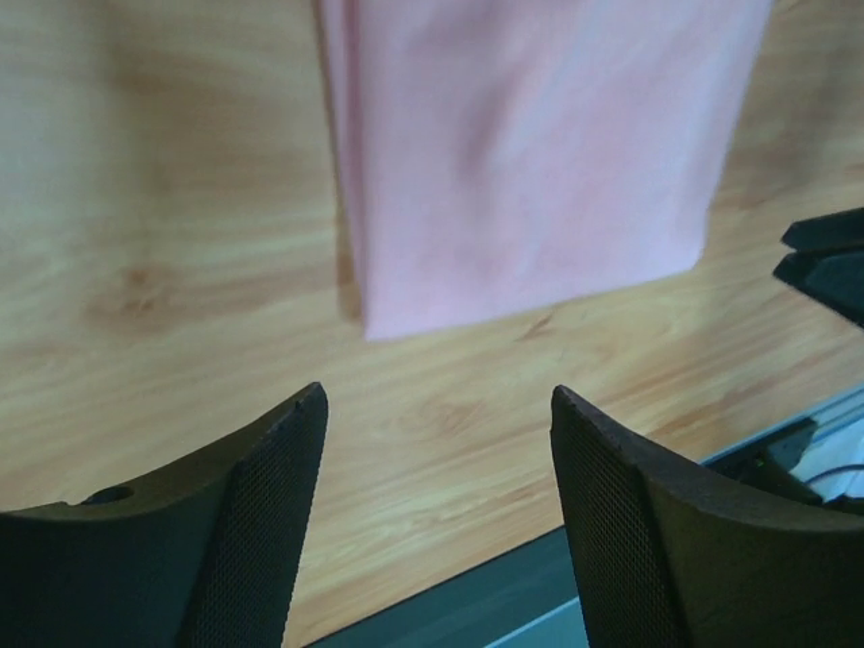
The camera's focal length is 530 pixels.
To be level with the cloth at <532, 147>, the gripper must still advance 13.1 cm.
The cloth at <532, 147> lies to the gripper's right.
